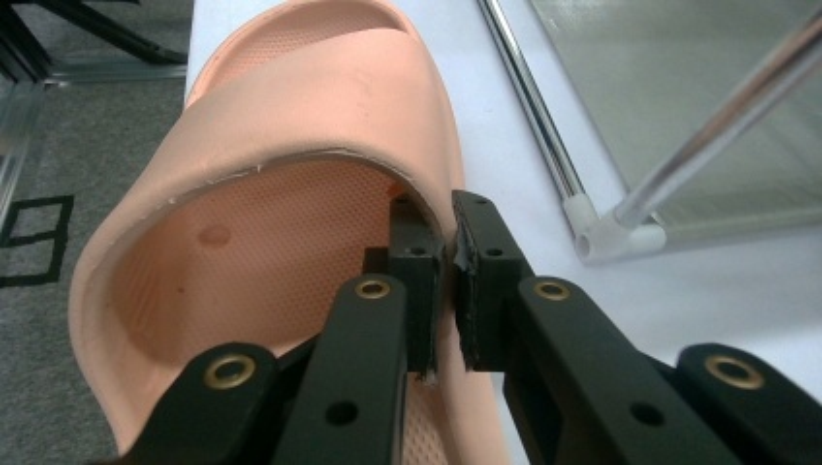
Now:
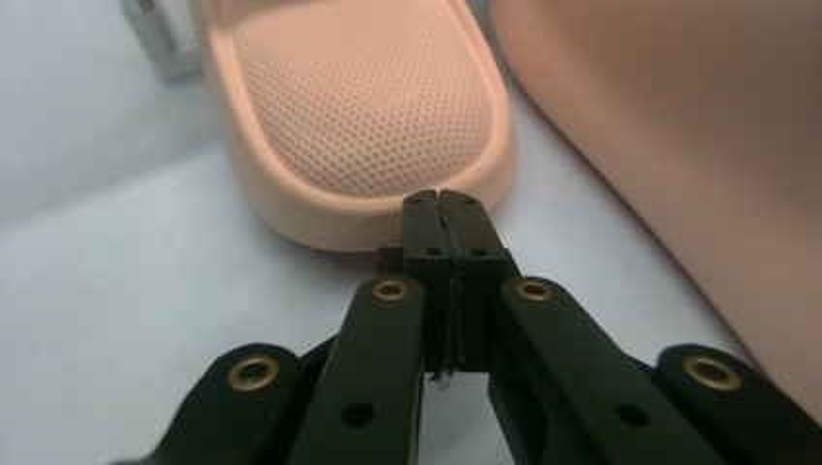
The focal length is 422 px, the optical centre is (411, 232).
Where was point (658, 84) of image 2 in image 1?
out of view
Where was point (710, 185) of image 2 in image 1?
out of view
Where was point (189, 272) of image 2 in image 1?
out of view
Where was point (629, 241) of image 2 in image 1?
out of view
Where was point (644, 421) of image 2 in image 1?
on the gripper
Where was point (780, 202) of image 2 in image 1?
out of view
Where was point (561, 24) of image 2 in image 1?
out of view
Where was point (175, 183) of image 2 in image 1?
hidden
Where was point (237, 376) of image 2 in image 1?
on the gripper
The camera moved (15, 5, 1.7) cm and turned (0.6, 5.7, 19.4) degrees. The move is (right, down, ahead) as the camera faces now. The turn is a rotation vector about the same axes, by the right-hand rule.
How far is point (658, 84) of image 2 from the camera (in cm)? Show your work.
In image 1: out of view, so can't triangulate
Depth by eye ≈ 11.3 cm
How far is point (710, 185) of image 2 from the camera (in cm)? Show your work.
In image 1: out of view, so can't triangulate
Depth by eye ≈ 10.9 cm
